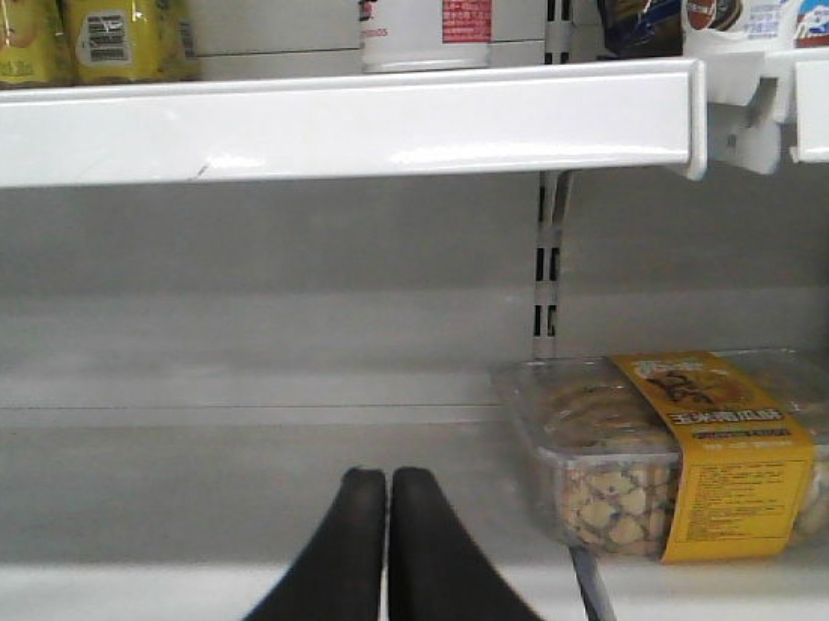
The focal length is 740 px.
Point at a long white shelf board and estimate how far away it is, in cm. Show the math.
Pixel: (595, 113)
Edges: (306, 78), (307, 176)
Apparent span = √((307 - 306)² + (176 - 78)²) = 98 px
Real span ≈ 3.1 cm
Distance = focal length × real span / apparent span = 740 × 3.1 / 98 = 23.4 cm
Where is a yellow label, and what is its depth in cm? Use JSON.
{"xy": [748, 454], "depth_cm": 41.6}
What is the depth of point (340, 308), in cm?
63.9
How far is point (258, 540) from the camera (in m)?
0.513
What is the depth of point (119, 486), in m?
0.594
